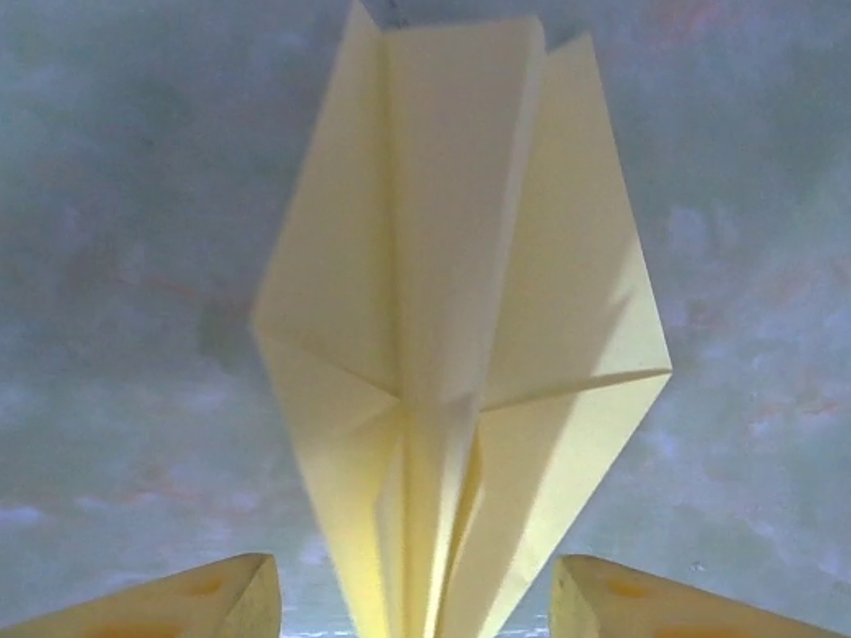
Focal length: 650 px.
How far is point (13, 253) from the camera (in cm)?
17.3
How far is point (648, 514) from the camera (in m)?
0.197
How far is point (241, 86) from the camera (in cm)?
18.1
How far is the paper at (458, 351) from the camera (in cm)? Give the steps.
Actual size ≈ 9.8 cm
Edge pixels: (278, 396), (654, 304)
Size in pixels = √((654 - 278)² + (396 - 304)²) = 387 px
Distance from the camera = focal length × actual size / size in pixels = 650 × 9.8 / 387 = 16.5 cm
